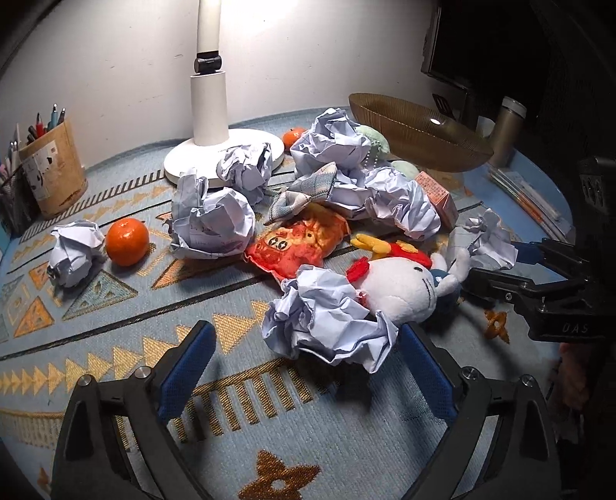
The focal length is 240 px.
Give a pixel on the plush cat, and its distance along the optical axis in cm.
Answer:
(404,289), 11.9 cm

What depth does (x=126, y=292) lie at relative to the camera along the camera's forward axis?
5.53 inches

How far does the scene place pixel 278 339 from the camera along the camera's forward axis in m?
0.11

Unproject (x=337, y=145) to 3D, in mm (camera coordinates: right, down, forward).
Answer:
(25, -88, 172)

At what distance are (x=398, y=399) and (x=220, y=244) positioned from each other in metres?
0.14

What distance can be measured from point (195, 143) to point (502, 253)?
1.212 feet

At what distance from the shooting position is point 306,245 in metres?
0.16

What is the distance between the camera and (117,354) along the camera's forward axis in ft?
0.36

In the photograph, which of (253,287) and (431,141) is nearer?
(253,287)

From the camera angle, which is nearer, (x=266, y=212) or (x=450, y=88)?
(x=266, y=212)

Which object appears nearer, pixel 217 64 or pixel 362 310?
pixel 362 310

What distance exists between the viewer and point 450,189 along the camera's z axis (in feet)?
0.96

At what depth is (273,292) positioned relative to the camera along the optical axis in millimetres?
156

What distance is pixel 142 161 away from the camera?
10.78 inches

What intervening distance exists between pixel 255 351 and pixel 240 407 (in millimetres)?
35

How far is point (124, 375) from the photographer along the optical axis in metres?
0.10

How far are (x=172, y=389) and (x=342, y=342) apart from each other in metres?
0.07

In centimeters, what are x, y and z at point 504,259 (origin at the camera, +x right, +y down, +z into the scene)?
(16.3, 0.2, 14.3)
